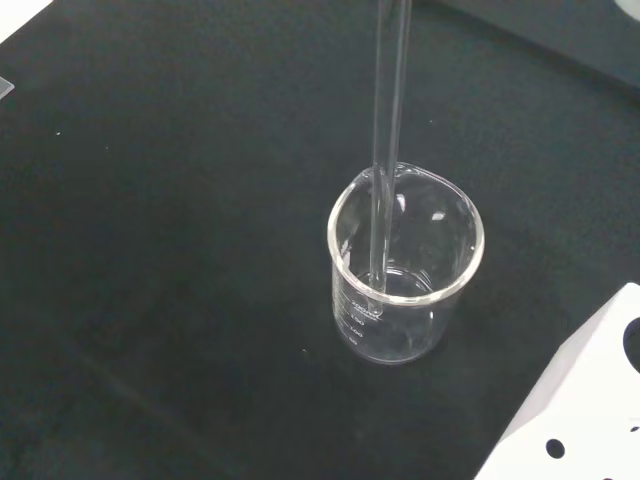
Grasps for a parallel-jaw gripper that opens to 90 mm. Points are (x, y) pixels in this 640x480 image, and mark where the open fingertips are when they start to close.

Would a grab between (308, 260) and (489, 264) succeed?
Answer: Yes

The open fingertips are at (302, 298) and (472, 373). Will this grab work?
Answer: No

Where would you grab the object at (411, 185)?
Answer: [[308, 238], [493, 282]]

